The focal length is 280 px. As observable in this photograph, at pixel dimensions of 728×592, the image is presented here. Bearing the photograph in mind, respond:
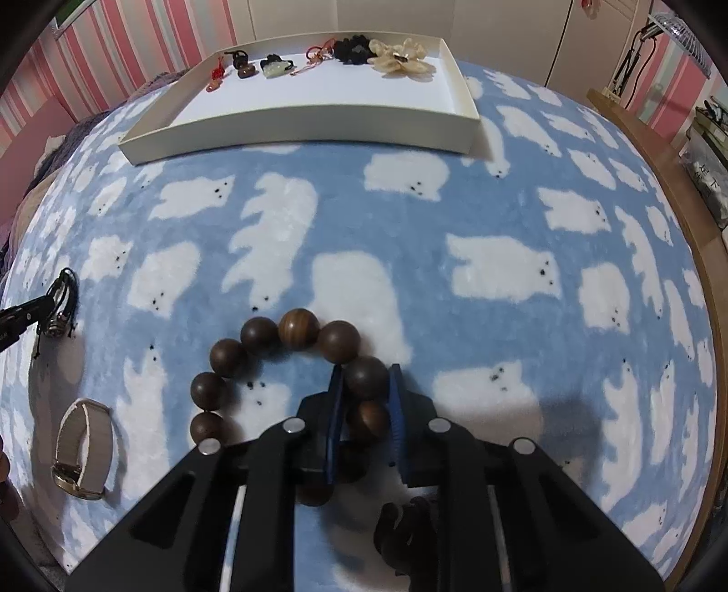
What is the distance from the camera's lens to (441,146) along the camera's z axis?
7.09 inches

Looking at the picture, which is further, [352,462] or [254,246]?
[254,246]

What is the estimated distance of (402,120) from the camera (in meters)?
0.16

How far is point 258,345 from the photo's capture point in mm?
120

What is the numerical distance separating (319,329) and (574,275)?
16.2 cm

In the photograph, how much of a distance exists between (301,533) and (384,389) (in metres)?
0.09

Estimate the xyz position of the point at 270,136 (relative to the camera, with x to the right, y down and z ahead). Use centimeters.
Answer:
(-7.3, -12.6, 18.2)

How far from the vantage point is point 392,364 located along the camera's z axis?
0.423 feet

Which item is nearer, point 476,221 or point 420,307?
point 420,307

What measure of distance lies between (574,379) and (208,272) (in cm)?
22.3

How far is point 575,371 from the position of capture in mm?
123

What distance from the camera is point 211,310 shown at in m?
0.14

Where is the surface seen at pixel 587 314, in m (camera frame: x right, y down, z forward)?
(0.141, 0.010, 0.135)

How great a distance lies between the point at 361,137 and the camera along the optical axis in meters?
0.18

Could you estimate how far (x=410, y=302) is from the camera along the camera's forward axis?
0.461ft

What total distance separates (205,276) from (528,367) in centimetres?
18.9
